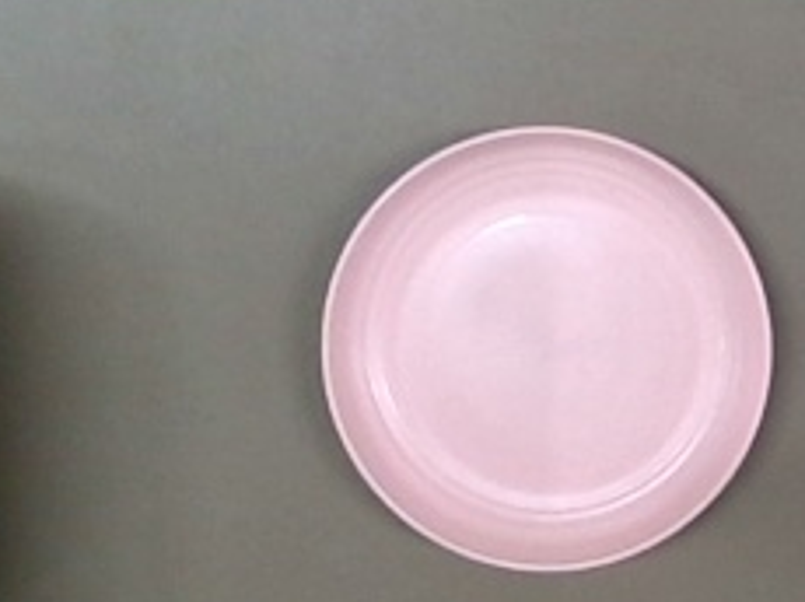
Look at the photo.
Q1. Panning which way, left or right, would carry the pink plate at (x=547, y=313) out of view before it ever reaches the centre?
A1. left

Q2. Say someone nudges the pink plate at (x=547, y=313) straight away from the middle of the picture. Would it slide right or left?
A2. right

